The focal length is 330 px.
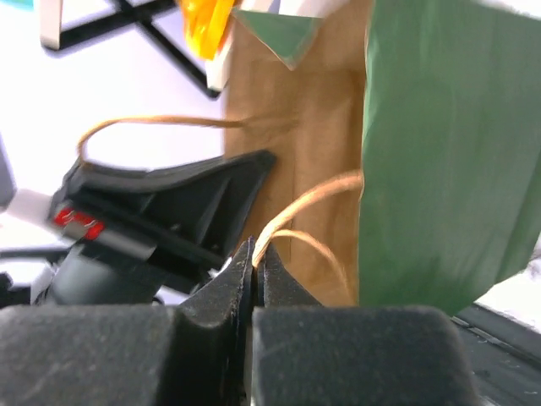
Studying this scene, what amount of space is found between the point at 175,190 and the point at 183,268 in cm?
4.6

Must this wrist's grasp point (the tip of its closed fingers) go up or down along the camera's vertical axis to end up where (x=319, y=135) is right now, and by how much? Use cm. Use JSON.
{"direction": "up", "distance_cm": 6.6}

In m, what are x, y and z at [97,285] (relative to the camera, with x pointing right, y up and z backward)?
(-0.095, -0.043, -0.178)

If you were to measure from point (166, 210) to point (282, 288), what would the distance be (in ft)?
0.407

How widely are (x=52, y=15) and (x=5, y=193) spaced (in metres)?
0.287

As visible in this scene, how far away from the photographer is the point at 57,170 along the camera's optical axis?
2.090ft

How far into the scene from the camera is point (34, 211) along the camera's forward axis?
0.153 m

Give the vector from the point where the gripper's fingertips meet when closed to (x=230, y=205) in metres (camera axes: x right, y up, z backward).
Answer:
(-0.022, 0.019, -0.069)

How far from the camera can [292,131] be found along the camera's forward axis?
22.4cm

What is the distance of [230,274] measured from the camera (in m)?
0.103

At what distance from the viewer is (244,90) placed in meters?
0.207

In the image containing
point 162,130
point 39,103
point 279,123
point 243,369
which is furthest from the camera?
point 162,130

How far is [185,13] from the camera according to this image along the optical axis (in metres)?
0.404

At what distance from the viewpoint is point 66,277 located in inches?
7.14

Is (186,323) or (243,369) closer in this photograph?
(186,323)

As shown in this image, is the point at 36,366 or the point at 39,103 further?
the point at 39,103

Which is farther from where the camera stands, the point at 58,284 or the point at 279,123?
the point at 279,123

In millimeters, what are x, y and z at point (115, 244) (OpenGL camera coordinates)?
(-79, -20, -166)

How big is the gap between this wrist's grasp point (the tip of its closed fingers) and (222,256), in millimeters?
71

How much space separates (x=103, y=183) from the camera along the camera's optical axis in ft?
0.546

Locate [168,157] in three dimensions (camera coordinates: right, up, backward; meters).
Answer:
(-0.231, 0.104, -0.735)

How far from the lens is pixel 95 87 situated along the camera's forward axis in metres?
0.636

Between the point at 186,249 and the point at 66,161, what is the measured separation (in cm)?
58.0

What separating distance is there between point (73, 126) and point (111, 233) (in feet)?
1.915

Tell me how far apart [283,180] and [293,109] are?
0.158ft

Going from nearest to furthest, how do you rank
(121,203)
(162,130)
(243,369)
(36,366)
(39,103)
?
(36,366) < (243,369) < (121,203) < (39,103) < (162,130)

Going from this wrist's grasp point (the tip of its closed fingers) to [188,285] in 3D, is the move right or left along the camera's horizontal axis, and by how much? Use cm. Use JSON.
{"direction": "left", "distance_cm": 4.2}
